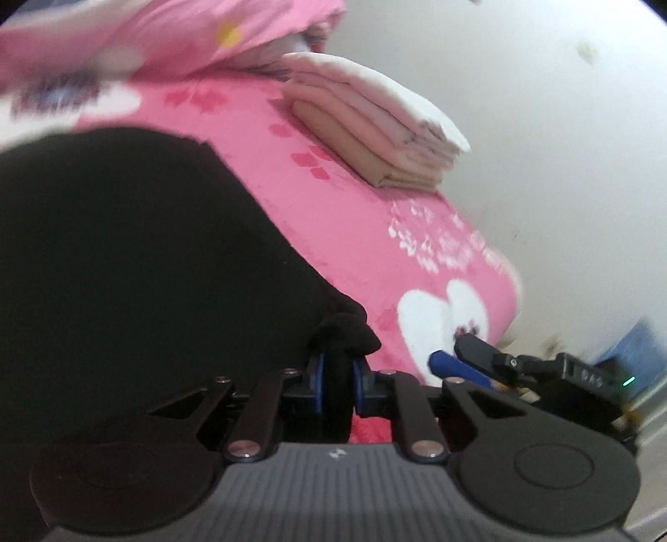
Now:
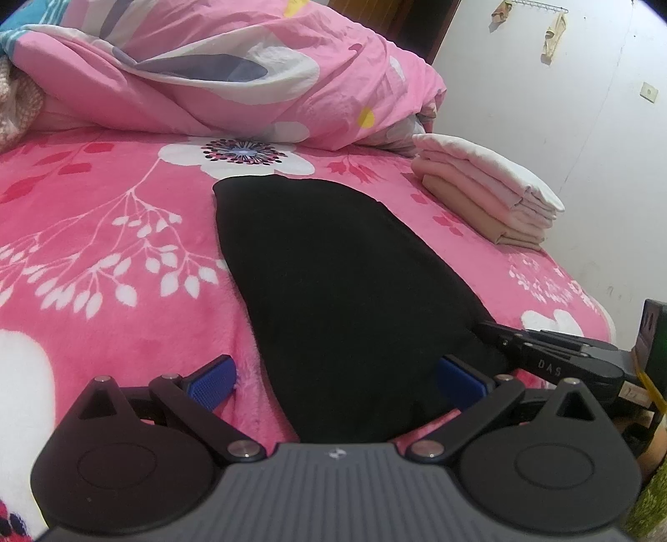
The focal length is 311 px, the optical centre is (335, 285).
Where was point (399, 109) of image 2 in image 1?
[277, 25]
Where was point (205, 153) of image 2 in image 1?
[12, 104]
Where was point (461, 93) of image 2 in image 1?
[368, 20]
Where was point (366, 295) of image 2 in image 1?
[101, 342]
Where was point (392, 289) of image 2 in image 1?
[153, 317]
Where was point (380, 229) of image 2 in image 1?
[177, 190]
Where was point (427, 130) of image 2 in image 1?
[316, 53]
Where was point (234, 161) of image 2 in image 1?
[38, 108]
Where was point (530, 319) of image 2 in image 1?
[412, 306]
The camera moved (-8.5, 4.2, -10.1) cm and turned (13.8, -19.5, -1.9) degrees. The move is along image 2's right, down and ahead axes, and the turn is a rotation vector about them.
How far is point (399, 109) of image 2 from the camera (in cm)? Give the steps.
Match in image 1: (277, 25)
Lens distortion: too large to triangulate
Depth ≈ 67.9 cm
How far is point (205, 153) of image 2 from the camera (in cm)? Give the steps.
Match in image 1: (12, 104)
Lens distortion: too large to triangulate
Depth ≈ 40.0 cm
